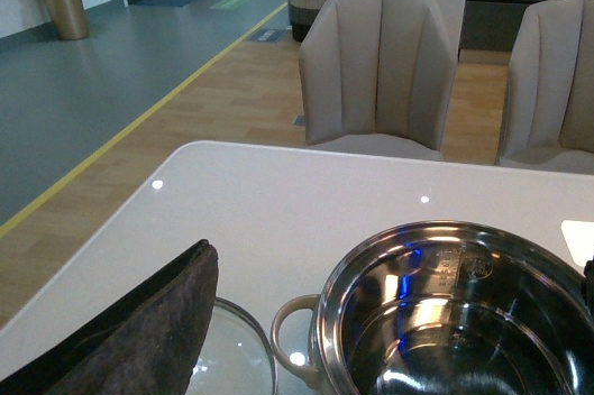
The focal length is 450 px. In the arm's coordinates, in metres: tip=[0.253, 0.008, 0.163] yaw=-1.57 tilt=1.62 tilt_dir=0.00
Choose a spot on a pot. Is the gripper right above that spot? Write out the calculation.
Pot: pixel (447, 323)
Spot straight below the gripper: below the image
Offset right in the image ≈ 0.088 m
Offset up in the image ≈ 0.238 m
Image right, in the arm's axes = (cos(yaw), sin(yaw)) = (cos(-1.57), sin(-1.57)) = (0.001, -1.000)
Image up, in the arm's axes = (-sin(yaw), cos(yaw)) = (1.000, 0.001)
Move = offset right · image right + offset up · image up = 0.088 · (0.001, -1.000) + 0.238 · (1.000, 0.001) = (0.238, -0.088) m
Target = tip + move = (0.253, 0.008) + (0.238, -0.088) = (0.491, -0.080) m
Length of the move = √(0.238² + (-0.088)²) = 0.254 m
Lined up (within 0.02 m)? 0.254 ≥ 0.02, so no
